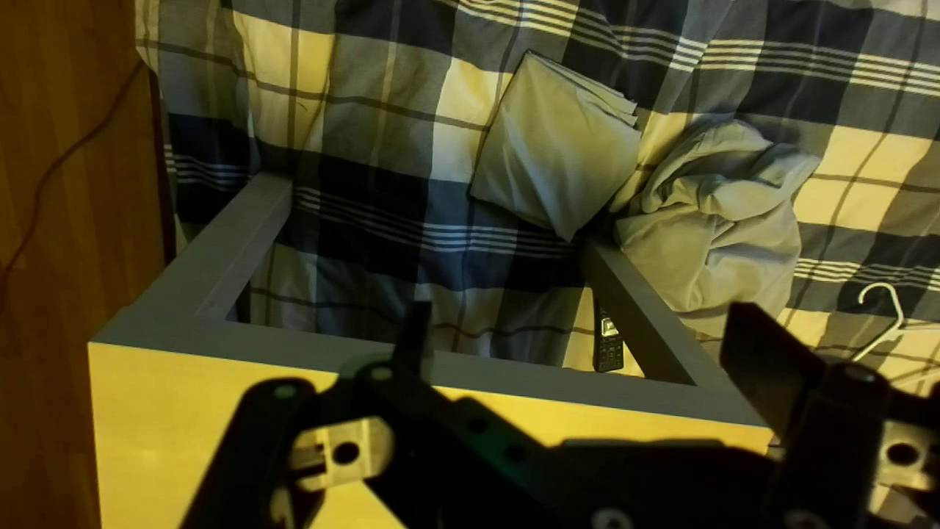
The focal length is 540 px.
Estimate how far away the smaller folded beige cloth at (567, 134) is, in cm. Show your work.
True size ≈ 20.1 cm
Edge pixels: (526, 220), (593, 82)
Size in pixels = √((593 − 526)² + (220 − 82)²) = 153 px
Distance from the camera = focal length × true size ÷ size in pixels = 540 × 20.1 ÷ 153 = 70.9 cm
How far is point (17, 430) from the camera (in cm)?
176.7
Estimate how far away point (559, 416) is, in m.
0.425
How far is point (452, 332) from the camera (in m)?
0.812
